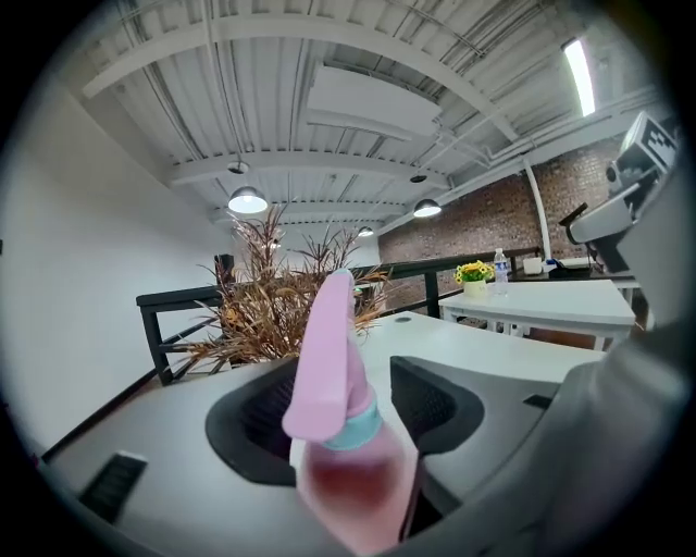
Need to know how much deeper the spot at (363, 219) is than the spot at (321, 127). (in cm) A rough figure will do. Write numbers in words. -> Three hundred nine centimetres
Give me the depth of the spot at (344, 214). (in cm) A rough figure will do. Write numbers in words. -> Four hundred fifty-six centimetres
Let me know the depth of the spot at (411, 160). (in cm) A rough figure will do. Write numbers in words. -> Two hundred seventy-one centimetres
Please give distance of the spot at (320, 180) from the spot at (312, 190). (in cm) A rough figure will do. Write numbers in words. -> Forty-five centimetres
The spot at (320, 180) is how far from the camera? (in cm) A rough figure will do. Write numbers in words. -> Three hundred eight centimetres
The spot at (312, 190) is how far from the camera? (in cm) A rough figure will do. Write numbers in words. -> Three hundred forty-six centimetres
Depth estimate for the spot at (333, 145), please. (in cm) A rough figure will do. Write numbers in words. -> Two hundred sixteen centimetres
